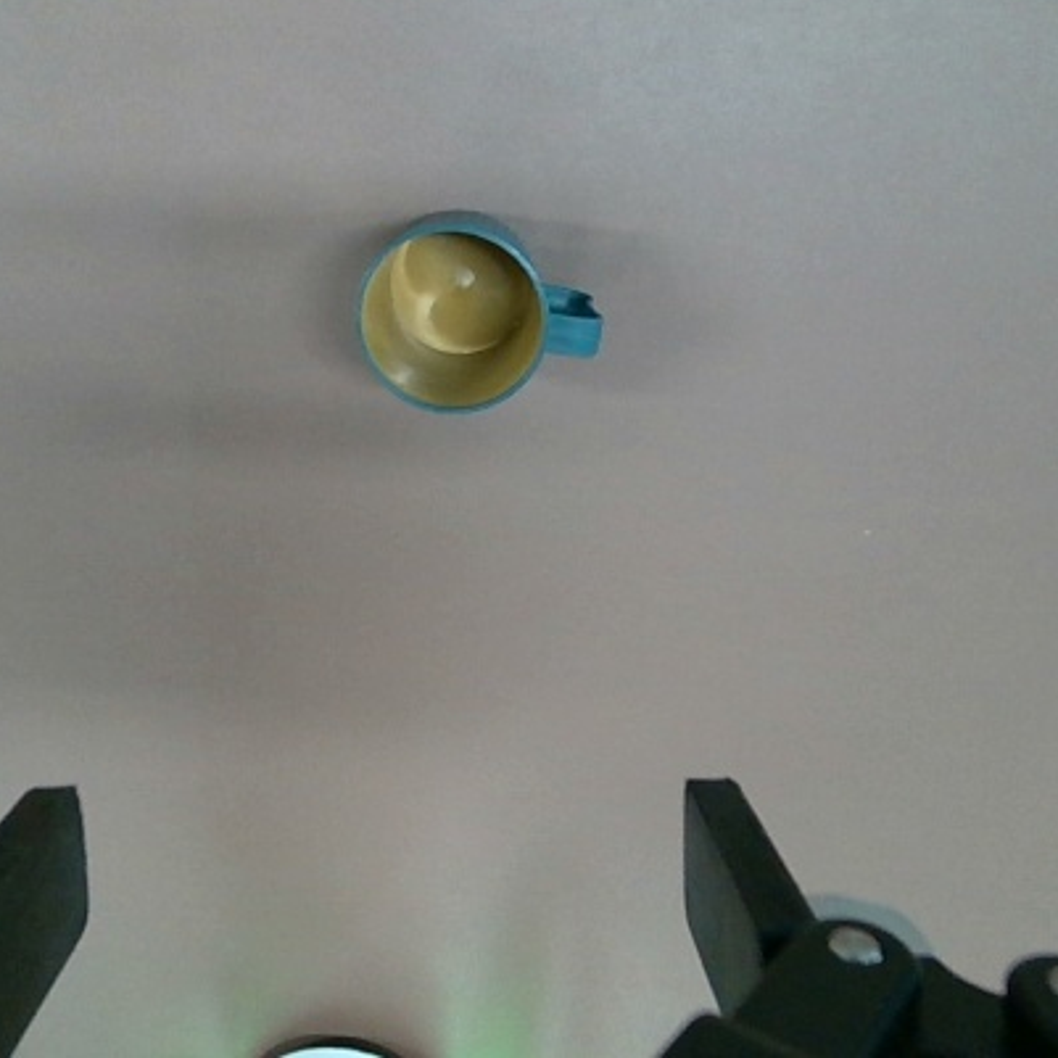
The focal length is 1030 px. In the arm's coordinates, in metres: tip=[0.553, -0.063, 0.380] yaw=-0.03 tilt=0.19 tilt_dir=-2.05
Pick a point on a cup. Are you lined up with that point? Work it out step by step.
Cup: pixel (460, 320)
Going straight down, the gripper lands at: (485, 338)
Offset right in the picture ≈ -0.012 m
Offset up in the picture ≈ 0.010 m
Picture right, in the arm's axes = (cos(yaw), sin(yaw)) = (cos(-0.03), sin(-0.03)) = (1.000, -0.030)
Picture up, in the arm's axes = (-sin(yaw), cos(yaw)) = (0.030, 1.000)
Move = offset right × picture right + offset up × picture up = -0.012 × (1.000, -0.030) + 0.010 × (0.030, 1.000) = (-0.012, 0.010) m
Target = tip + move = (0.553, -0.063) + (-0.012, 0.010) = (0.541, -0.053) m
Length of the move = √((-0.012)² + 0.010²) = 0.016 m
Lined up (within 0.02 m)? 0.016 < 0.02, so yes
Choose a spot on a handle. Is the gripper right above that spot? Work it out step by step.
Handle: pixel (571, 320)
Going straight down, the gripper lands at: (485, 338)
Offset right in the picture ≈ 0.040 m
Offset up in the picture ≈ 0.022 m
Picture right, in the arm's axes = (cos(yaw), sin(yaw)) = (cos(-0.03), sin(-0.03)) = (1.000, -0.030)
Picture up, in the arm's axes = (-sin(yaw), cos(yaw)) = (0.030, 1.000)
Move = offset right × picture right + offset up × picture up = 0.040 × (1.000, -0.030) + 0.022 × (0.030, 1.000) = (0.041, 0.021) m
Target = tip + move = (0.553, -0.063) + (0.041, 0.021) = (0.594, -0.042) m
Length of the move = √(0.041² + 0.021²) = 0.046 m
Lined up (within 0.02 m)? 0.046 ≥ 0.02, so no
